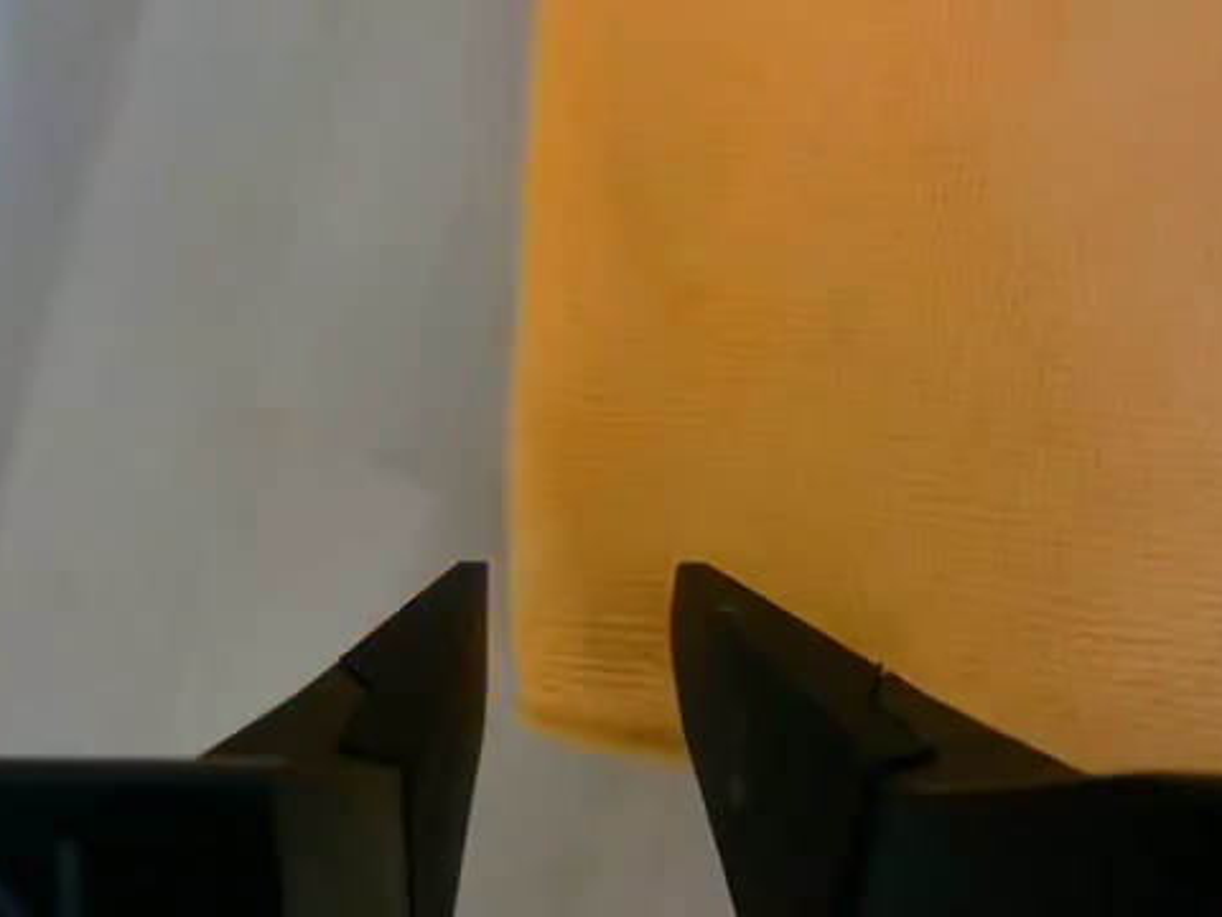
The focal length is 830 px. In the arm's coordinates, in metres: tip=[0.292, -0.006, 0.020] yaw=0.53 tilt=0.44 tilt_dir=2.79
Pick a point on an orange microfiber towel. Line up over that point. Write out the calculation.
Orange microfiber towel: pixel (917, 340)
Where the gripper would land: (614, 582)
Error right in the picture ≈ 0.045 m
Error up in the picture ≈ 0.036 m
Picture right, in the arm's axes = (cos(yaw), sin(yaw)) = (cos(0.53), sin(0.53)) = (0.863, 0.506)
Picture up, in the arm's axes = (-sin(yaw), cos(yaw)) = (-0.506, 0.863)
Move = error right · picture right + error up · picture up = 0.045 · (0.863, 0.506) + 0.036 · (-0.506, 0.863) = (0.021, 0.054) m
Target = tip + move = (0.292, -0.006) + (0.021, 0.054) = (0.313, 0.048) m
Length of the move = √(0.021² + 0.054²) = 0.058 m
Already lined up (within 0.02 m)? 0.058 ≥ 0.02, so no
